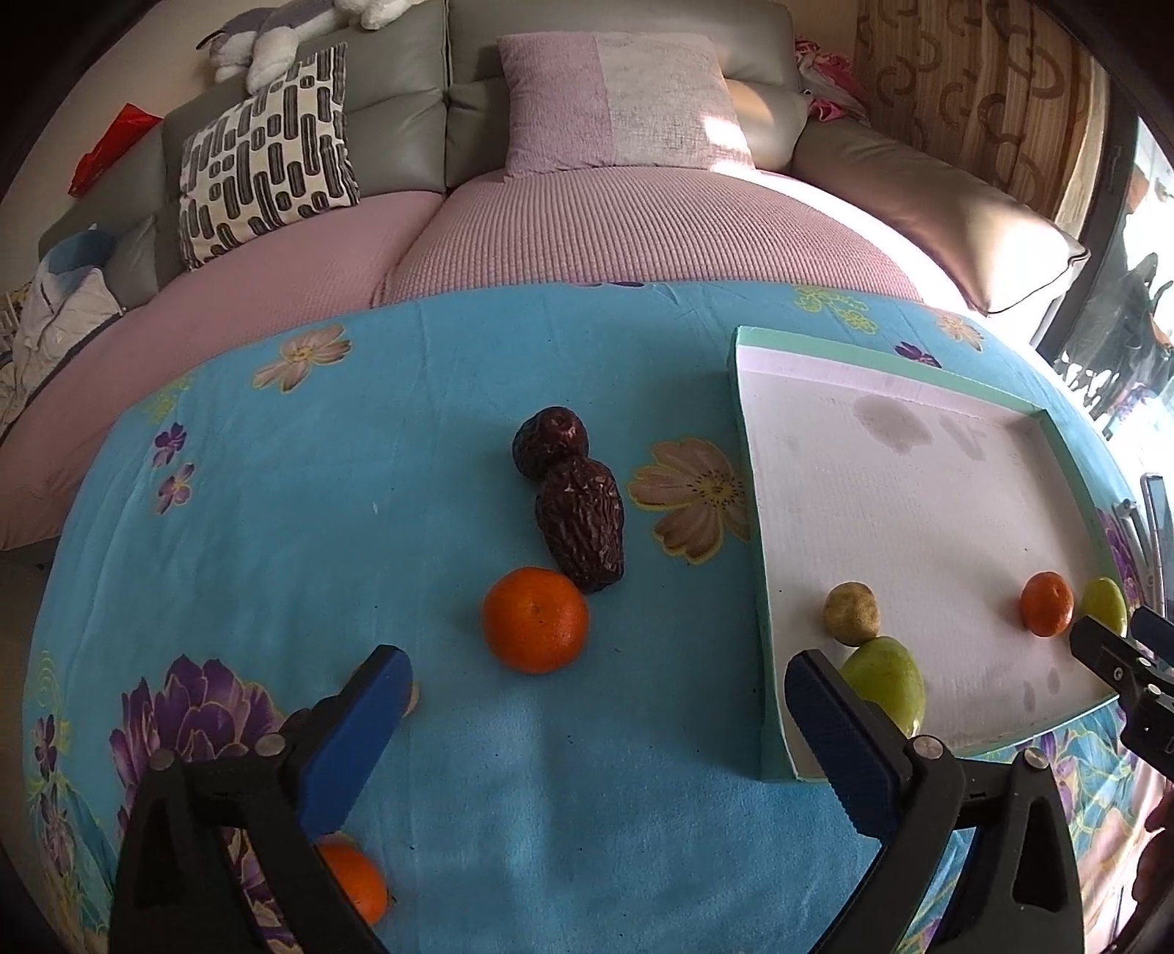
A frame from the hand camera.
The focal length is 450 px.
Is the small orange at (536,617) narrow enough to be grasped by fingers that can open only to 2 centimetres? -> No
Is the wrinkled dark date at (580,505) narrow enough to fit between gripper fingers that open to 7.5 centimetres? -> Yes
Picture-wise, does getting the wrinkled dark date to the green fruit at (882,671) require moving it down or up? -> Down
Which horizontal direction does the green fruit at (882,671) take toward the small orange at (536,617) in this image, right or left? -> Left
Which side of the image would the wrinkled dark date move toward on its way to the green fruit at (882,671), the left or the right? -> Right
